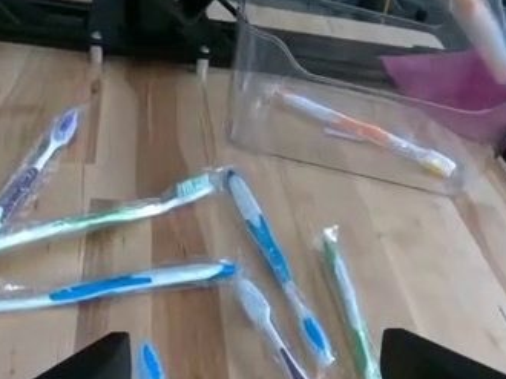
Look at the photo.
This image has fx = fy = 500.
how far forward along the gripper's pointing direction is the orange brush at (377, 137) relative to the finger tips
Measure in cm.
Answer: 33.1 cm
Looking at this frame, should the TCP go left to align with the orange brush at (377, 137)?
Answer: no
